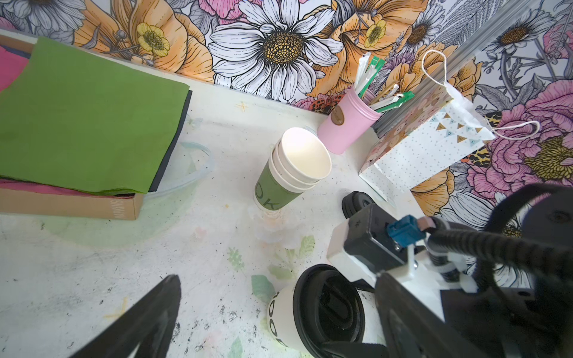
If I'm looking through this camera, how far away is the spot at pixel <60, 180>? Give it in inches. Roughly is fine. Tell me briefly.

In camera coordinates, the spot at pixel <60, 180> has a depth of 9 inches.

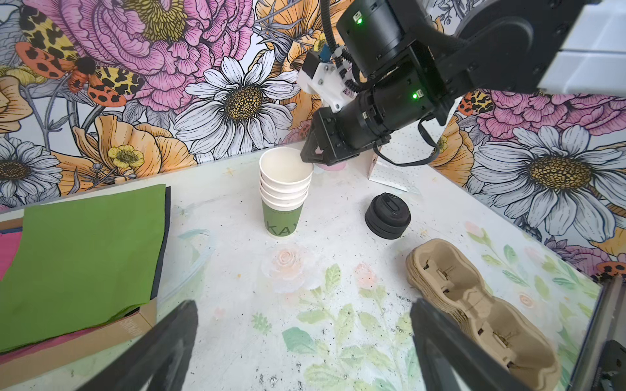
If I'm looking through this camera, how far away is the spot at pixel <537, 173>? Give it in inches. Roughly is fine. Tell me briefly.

In camera coordinates, the spot at pixel <537, 173> has a depth of 22 inches.

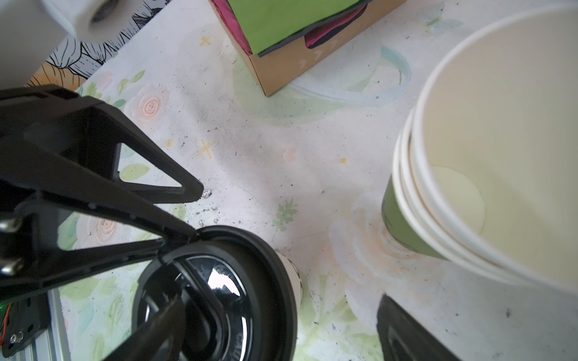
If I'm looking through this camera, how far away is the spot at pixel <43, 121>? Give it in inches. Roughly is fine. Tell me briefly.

In camera coordinates, the spot at pixel <43, 121> has a depth of 4 inches.

